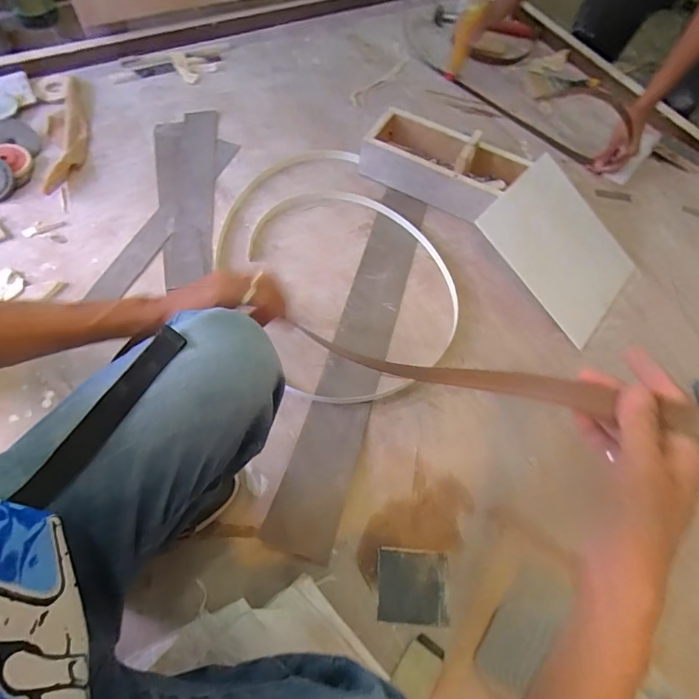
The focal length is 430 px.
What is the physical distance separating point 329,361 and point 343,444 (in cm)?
18.1

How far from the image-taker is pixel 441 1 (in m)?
1.64

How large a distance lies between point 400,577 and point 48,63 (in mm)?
1531

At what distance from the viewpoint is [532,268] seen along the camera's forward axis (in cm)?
83.9

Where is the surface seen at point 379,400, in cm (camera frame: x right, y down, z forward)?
(5.2, 9.0, 75.0)

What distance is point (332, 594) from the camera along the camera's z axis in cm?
60.0

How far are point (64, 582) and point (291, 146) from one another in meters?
1.02

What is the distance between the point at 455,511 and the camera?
2.163ft

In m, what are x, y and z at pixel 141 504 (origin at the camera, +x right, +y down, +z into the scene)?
(-0.166, 0.124, 0.342)

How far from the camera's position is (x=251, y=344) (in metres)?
0.34

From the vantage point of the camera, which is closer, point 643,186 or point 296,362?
point 296,362

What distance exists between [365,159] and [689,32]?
29.02 inches

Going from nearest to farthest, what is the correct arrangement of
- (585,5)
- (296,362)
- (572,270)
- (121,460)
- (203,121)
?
(121,460), (296,362), (572,270), (203,121), (585,5)

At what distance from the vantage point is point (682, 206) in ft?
3.50

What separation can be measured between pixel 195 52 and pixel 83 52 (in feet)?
0.99

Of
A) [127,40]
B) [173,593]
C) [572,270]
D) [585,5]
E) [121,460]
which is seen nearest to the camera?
[121,460]

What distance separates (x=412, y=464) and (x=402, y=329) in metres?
0.26

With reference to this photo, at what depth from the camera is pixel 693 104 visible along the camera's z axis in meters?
1.28

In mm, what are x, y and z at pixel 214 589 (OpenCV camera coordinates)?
(-188, 334, 597)

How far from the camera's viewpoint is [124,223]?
0.90 m

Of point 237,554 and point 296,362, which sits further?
point 296,362

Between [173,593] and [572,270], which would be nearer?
[173,593]

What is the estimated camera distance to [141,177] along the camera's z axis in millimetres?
966
